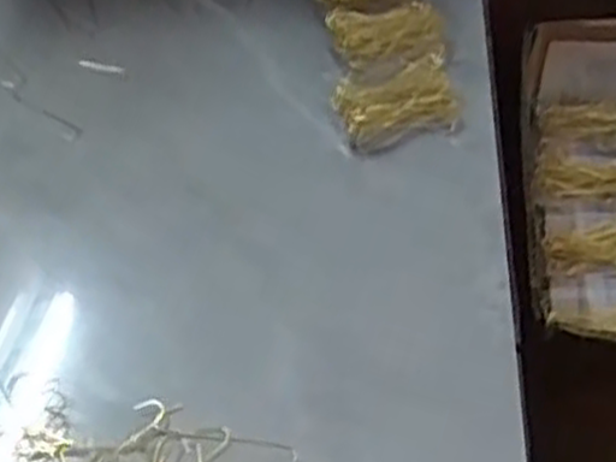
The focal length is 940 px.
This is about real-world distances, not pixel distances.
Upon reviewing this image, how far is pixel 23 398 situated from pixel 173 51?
27.6 centimetres

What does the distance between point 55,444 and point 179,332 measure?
0.233ft

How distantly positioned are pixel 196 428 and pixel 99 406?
44 mm

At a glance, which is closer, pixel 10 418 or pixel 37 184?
pixel 10 418

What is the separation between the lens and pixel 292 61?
1.912 feet

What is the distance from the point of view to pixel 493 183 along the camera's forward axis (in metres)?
0.495

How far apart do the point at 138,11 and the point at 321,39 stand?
0.145 m

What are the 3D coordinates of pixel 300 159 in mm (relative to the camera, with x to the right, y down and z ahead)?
(-4, -40, 525)

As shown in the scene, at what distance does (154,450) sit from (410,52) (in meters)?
0.299

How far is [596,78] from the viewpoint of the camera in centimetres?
76.7

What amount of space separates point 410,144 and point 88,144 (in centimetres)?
18.4

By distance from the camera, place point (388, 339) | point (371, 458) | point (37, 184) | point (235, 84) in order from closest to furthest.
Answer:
point (371, 458), point (388, 339), point (37, 184), point (235, 84)

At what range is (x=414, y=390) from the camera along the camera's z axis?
414 millimetres

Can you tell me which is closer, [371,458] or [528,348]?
[371,458]

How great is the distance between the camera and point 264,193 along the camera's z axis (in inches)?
19.77

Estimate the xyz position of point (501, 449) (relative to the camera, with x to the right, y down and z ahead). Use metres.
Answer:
(0.080, 0.090, 0.385)

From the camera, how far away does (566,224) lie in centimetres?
68.8

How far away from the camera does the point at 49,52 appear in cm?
61.3

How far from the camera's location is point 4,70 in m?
0.597

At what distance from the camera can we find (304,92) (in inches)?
21.82

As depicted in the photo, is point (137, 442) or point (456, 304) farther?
point (456, 304)

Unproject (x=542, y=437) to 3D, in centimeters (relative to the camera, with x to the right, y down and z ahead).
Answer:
(15.3, 13.5, 60.7)

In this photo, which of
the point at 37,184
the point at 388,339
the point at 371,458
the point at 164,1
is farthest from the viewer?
the point at 164,1
